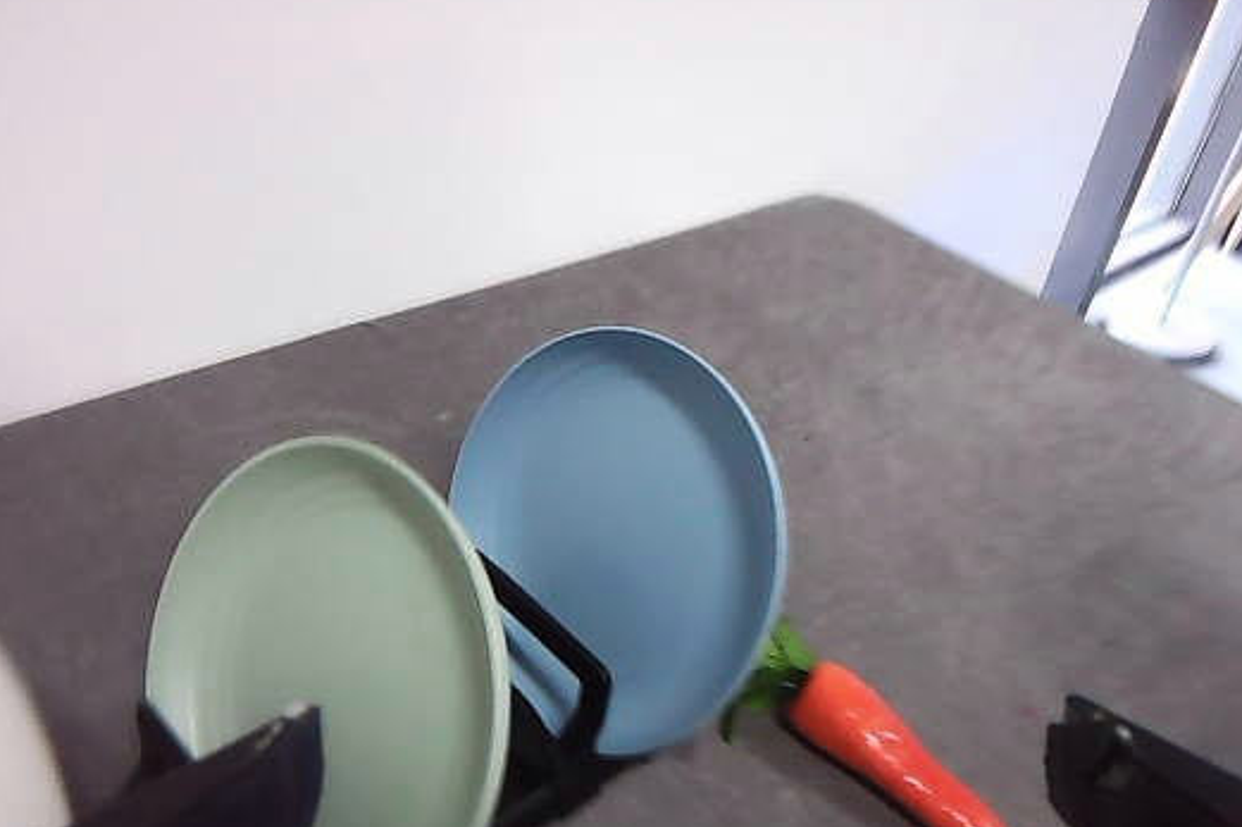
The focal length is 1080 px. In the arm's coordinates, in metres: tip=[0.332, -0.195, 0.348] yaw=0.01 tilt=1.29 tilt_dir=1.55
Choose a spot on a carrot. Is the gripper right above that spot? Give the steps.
Carrot: at (911, 768)
Where the gripper would land: below the image
Offset right in the image ~ 0.145 m
Offset up in the image ~ 0.268 m
Image right, in the arm's axes = (cos(yaw), sin(yaw)) = (cos(0.01), sin(0.01)) = (1.000, 0.010)
Image up, in the arm's axes = (-sin(yaw), cos(yaw)) = (-0.010, 1.000)
Move = offset right * image right + offset up * image up = 0.145 * (1.000, 0.010) + 0.268 * (-0.010, 1.000) = (0.142, 0.269) m
Goal = tip + move = (0.332, -0.195) + (0.142, 0.269) = (0.474, 0.074) m
Length of the move = sqrt(0.142**2 + 0.269**2) = 0.304 m
Lined up (within 0.02 m)? 0.304 >= 0.02, so no
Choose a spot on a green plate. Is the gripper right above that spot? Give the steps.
Green plate: at (330, 673)
Where the gripper would land: below the image
Offset right in the image ~ -0.127 m
Offset up in the image ~ 0.238 m
Image right, in the arm's axes = (cos(yaw), sin(yaw)) = (cos(0.01), sin(0.01)) = (1.000, 0.010)
Image up, in the arm's axes = (-sin(yaw), cos(yaw)) = (-0.010, 1.000)
Move = offset right * image right + offset up * image up = -0.127 * (1.000, 0.010) + 0.238 * (-0.010, 1.000) = (-0.129, 0.237) m
Goal = tip + move = (0.332, -0.195) + (-0.129, 0.237) = (0.203, 0.042) m
Length of the move = sqrt((-0.129)**2 + 0.237**2) = 0.270 m
Lined up (within 0.02 m)? 0.270 >= 0.02, so no
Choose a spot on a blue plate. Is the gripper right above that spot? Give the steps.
Blue plate: at (630, 530)
Where the gripper would land: below the image
Offset right in the image ~ -0.005 m
Offset up in the image ~ 0.329 m
Image right, in the arm's axes = (cos(yaw), sin(yaw)) = (cos(0.01), sin(0.01)) = (1.000, 0.010)
Image up, in the arm's axes = (-sin(yaw), cos(yaw)) = (-0.010, 1.000)
Move = offset right * image right + offset up * image up = -0.005 * (1.000, 0.010) + 0.329 * (-0.010, 1.000) = (-0.008, 0.329) m
Goal = tip + move = (0.332, -0.195) + (-0.008, 0.329) = (0.324, 0.134) m
Length of the move = sqrt((-0.008)**2 + 0.329**2) = 0.329 m
Lined up (within 0.02 m)? 0.329 >= 0.02, so no
